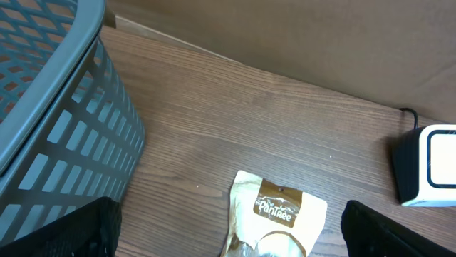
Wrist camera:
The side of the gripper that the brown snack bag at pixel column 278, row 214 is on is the right.
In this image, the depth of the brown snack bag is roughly 35.7 centimeters.
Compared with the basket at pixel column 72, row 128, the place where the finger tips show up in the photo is lower.
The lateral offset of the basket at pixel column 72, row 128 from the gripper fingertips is 12.6 centimeters to the left.
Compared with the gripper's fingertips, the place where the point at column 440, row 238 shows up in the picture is lower.
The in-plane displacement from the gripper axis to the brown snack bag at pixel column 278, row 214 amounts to 7.6 centimeters to the right and 20.3 centimeters down.
